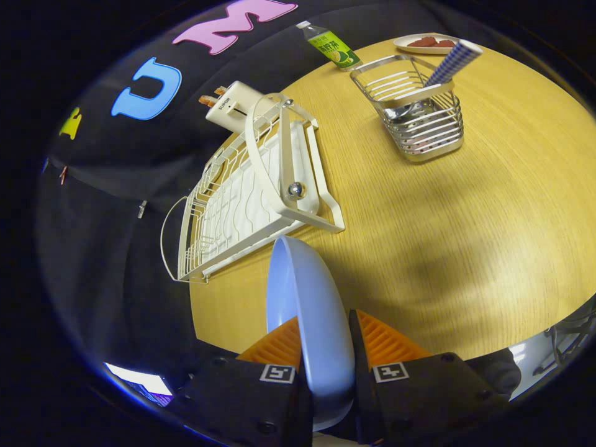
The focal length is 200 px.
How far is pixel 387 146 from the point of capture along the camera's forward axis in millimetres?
211

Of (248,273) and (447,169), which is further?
(248,273)

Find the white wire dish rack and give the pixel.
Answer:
(249, 192)

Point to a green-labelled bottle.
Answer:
[333, 46]

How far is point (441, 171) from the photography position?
0.509 ft

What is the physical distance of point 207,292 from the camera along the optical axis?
1.411 feet

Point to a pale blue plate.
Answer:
(307, 298)

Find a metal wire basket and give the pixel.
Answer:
(422, 118)

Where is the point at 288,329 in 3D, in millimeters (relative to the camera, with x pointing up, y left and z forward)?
(-74, 9, 109)

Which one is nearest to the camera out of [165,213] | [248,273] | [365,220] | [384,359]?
[384,359]

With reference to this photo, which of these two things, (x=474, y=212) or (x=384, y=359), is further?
(x=474, y=212)

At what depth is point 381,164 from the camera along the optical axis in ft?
0.688

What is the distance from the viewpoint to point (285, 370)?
0.203 feet

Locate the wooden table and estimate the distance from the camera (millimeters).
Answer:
[477,236], 119 millimeters

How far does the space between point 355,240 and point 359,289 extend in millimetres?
59

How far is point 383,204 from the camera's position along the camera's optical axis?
0.195m

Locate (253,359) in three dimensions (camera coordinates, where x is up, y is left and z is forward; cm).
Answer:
(-7.4, 2.5, 7.5)

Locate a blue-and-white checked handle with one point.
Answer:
(453, 61)

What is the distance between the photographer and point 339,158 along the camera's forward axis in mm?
260

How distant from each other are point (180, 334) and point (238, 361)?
0.935 metres

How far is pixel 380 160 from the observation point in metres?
0.212

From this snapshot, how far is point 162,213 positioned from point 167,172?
22.2 cm

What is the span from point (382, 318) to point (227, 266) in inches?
12.08
